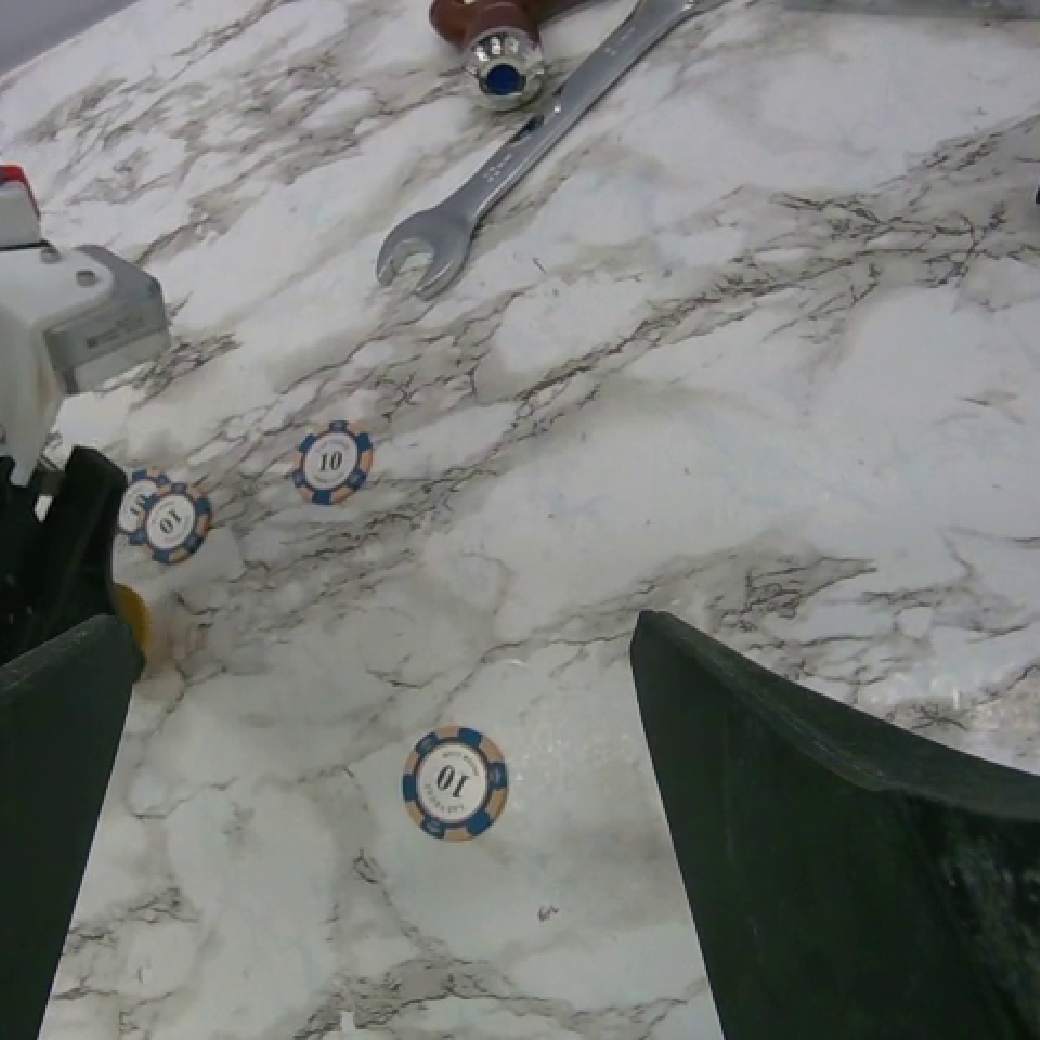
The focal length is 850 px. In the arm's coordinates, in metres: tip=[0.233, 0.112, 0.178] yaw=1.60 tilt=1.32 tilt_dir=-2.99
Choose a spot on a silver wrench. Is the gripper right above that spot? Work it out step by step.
Silver wrench: at (551, 135)
Going straight down, the gripper lands at: (617, 765)
Gap right in the picture ≈ 0.004 m
Gap up in the picture ≈ 0.279 m
Picture right, in the arm's axes = (cos(yaw), sin(yaw)) = (cos(1.60), sin(1.60)) = (-0.029, 1.000)
Picture up, in the arm's axes = (-sin(yaw), cos(yaw)) = (-1.000, -0.029)
Move = gap right * picture right + gap up * picture up = 0.004 * (-0.029, 1.000) + 0.279 * (-1.000, -0.029) = (-0.279, -0.004) m
Target = tip + move = (0.233, 0.112) + (-0.279, -0.004) = (-0.046, 0.108) m
Length of the move = sqrt((-0.279)^2 + (-0.004)^2) = 0.279 m
Lined up (within 0.02 m)? 0.279 >= 0.02, so no
